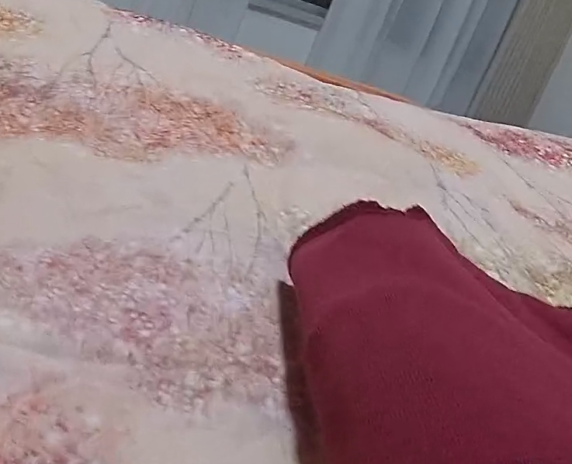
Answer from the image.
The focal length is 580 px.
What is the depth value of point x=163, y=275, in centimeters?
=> Somewhere near 27.7 cm.
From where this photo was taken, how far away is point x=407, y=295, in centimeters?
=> It's about 21.1 cm away.
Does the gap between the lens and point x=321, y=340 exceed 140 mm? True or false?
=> true
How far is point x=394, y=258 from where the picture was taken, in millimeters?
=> I'd say 234 mm.
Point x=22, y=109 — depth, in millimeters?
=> Somewhere near 409 mm.
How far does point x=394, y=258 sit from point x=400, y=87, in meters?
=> They're about 2.797 m apart.
